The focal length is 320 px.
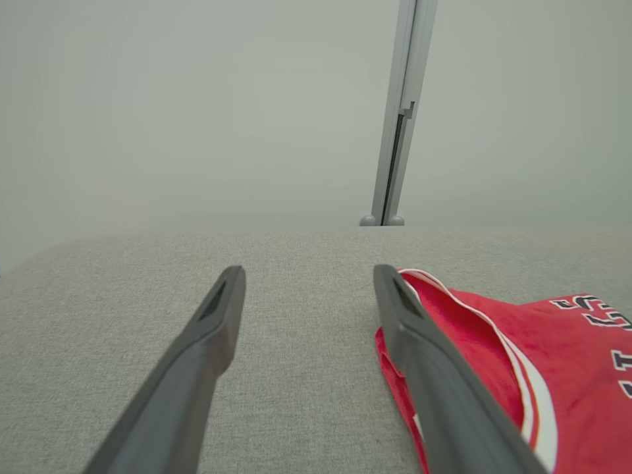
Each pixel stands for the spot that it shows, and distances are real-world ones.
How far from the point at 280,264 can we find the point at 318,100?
17.87 inches

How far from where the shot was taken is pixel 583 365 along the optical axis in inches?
7.64

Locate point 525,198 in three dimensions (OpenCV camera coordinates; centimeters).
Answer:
(54.6, -10.0, 82.6)

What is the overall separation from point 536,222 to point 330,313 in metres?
0.82

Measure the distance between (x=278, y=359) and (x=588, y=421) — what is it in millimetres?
199

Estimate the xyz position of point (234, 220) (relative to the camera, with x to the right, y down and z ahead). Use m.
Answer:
(-0.200, -0.041, 0.792)

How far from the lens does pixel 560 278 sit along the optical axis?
348mm

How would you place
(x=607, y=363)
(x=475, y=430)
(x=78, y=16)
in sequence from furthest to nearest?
(x=78, y=16) → (x=607, y=363) → (x=475, y=430)

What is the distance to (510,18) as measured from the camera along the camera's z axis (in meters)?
0.64

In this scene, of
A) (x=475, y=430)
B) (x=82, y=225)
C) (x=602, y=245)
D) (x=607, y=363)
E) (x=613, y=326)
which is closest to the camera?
(x=475, y=430)

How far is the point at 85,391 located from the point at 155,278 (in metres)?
0.14

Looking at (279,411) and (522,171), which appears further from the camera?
(522,171)

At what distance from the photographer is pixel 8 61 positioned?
592 millimetres

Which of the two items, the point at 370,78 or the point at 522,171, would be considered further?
the point at 522,171

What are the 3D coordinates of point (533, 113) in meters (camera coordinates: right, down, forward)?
(0.496, -0.282, 0.725)

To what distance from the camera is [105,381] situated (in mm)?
222

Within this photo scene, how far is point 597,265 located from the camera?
1.251ft

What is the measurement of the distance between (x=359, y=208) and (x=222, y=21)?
0.48 meters

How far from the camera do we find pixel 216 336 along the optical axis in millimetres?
74

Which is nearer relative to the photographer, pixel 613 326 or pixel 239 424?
pixel 239 424

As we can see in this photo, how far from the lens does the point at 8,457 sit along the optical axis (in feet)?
0.57

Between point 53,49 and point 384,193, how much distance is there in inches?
28.98

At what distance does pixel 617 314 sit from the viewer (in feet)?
0.82
